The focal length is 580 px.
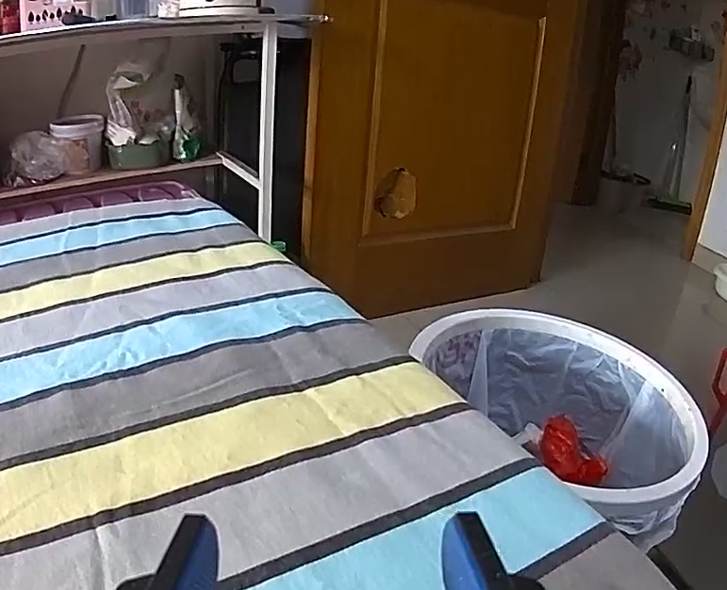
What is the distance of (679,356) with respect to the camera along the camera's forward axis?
1537 millimetres

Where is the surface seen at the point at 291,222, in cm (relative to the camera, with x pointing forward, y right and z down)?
(132.1, -16.2, -16.7)

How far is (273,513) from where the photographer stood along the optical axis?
222mm

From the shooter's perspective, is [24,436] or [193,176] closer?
[24,436]

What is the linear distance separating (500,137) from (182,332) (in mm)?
1304

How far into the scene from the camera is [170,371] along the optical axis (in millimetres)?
308

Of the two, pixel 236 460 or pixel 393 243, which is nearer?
pixel 236 460

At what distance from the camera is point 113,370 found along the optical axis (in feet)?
0.99

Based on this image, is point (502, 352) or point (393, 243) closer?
point (502, 352)

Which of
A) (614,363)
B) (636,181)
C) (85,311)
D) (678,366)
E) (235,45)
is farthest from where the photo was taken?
(636,181)

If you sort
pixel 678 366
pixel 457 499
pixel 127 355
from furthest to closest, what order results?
pixel 678 366 → pixel 127 355 → pixel 457 499

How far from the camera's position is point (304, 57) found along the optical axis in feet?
4.02

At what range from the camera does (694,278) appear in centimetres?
220.4

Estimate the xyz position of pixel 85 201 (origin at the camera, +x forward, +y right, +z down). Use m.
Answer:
(1.215, -0.630, -0.232)

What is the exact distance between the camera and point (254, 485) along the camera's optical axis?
23.5cm

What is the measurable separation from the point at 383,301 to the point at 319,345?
1.14 meters

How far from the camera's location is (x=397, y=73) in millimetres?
1232

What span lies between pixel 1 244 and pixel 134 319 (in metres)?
0.22

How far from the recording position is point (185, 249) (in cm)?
46.8

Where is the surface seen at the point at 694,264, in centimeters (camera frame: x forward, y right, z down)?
(239.0, 153.8, -18.9)

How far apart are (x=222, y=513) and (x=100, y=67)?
52.74 inches

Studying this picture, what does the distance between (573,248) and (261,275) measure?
6.737 feet

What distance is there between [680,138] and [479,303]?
9.012 feet
